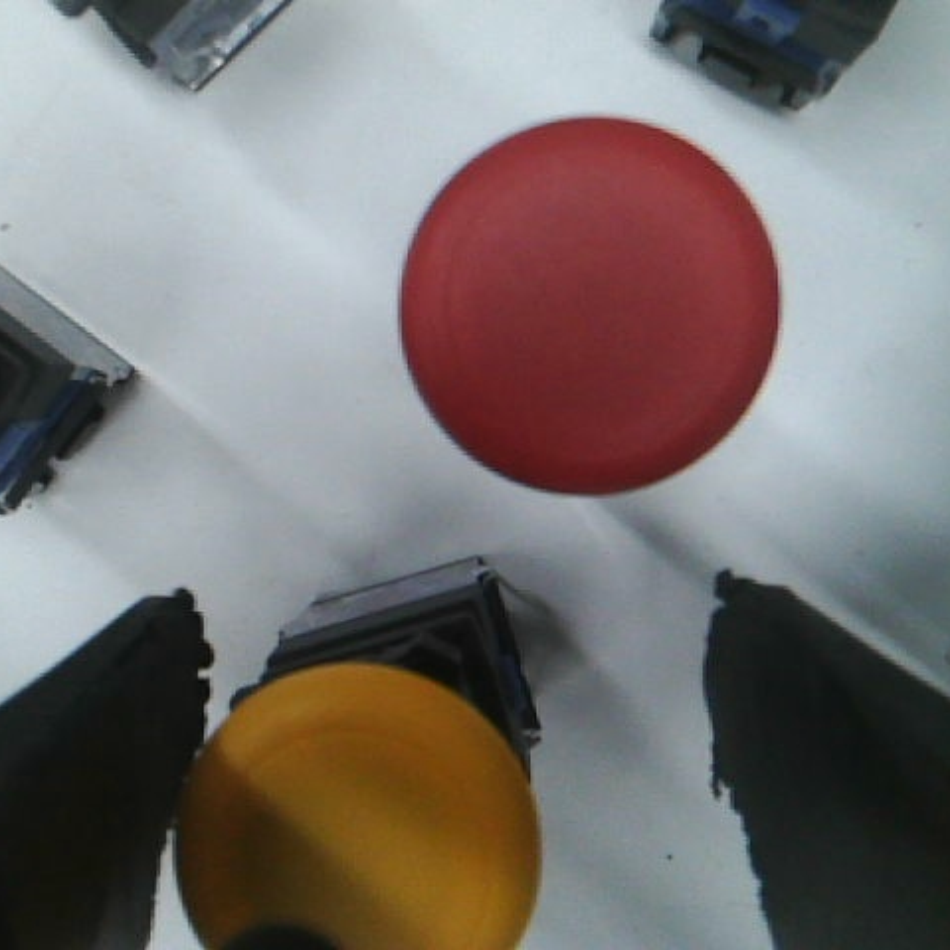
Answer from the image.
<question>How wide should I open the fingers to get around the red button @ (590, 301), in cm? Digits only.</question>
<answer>3.8</answer>
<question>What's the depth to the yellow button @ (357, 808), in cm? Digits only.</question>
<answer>9.9</answer>
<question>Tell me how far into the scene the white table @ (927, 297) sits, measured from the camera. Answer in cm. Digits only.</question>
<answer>16.8</answer>
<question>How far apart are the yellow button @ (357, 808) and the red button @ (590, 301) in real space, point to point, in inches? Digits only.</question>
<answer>2.2</answer>
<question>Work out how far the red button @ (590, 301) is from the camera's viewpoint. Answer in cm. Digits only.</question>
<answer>9.6</answer>
